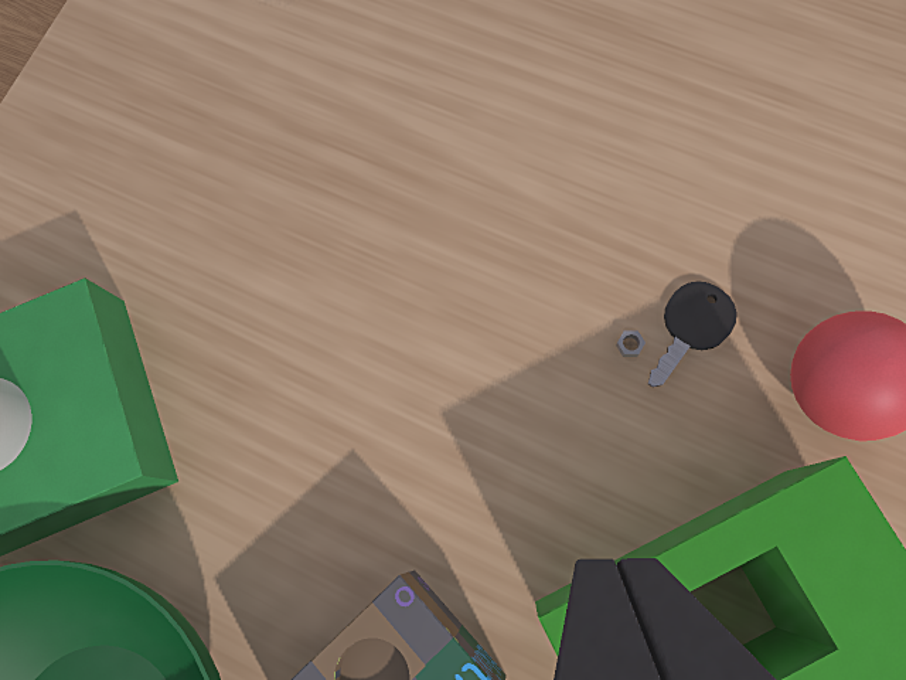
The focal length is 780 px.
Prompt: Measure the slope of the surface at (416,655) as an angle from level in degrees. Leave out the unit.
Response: 0

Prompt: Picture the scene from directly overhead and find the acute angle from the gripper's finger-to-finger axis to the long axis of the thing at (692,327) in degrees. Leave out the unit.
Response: 73

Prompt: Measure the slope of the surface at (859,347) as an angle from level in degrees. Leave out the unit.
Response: 24

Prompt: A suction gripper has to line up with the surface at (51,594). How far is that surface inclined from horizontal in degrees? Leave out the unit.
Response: 49

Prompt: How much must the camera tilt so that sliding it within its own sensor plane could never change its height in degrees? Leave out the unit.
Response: 15

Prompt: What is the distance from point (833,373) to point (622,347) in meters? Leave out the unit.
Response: 0.077

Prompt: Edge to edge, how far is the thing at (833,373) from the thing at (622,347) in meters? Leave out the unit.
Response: 0.054

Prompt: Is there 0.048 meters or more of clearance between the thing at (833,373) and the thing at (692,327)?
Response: no

